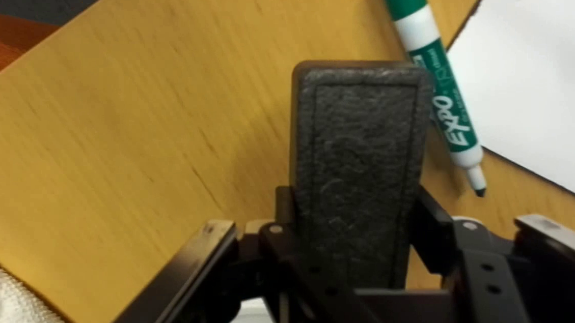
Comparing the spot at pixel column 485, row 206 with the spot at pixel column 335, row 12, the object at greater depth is the spot at pixel column 485, row 206.
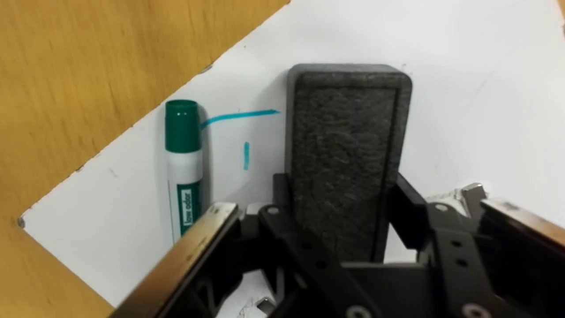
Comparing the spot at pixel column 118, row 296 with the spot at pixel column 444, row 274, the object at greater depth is the spot at pixel column 118, row 296.
